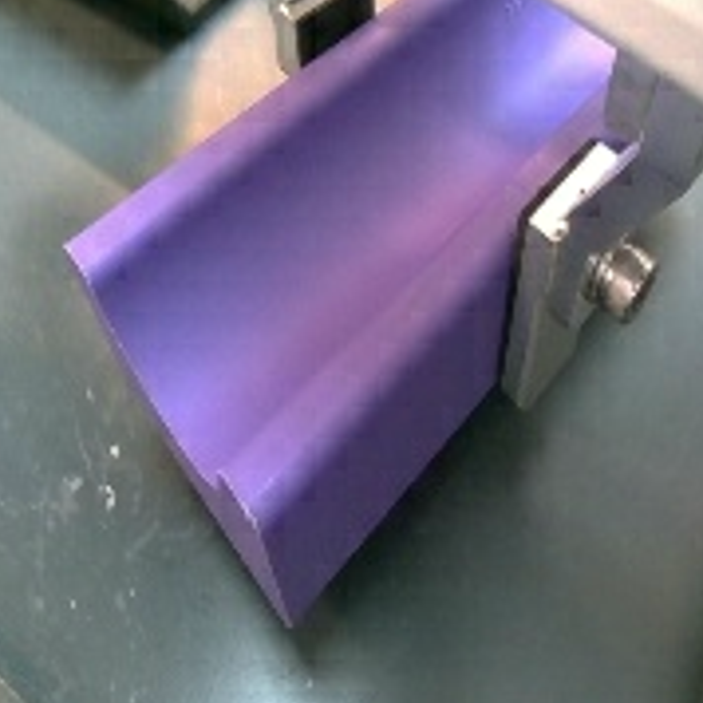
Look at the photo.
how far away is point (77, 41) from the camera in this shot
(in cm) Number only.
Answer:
22.9
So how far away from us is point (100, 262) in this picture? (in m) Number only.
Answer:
0.122
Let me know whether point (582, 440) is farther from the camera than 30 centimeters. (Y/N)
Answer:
N.
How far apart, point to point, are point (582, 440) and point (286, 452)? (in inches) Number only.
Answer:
3.2
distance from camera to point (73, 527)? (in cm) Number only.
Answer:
14.3
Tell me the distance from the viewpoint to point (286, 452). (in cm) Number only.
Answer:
9.9
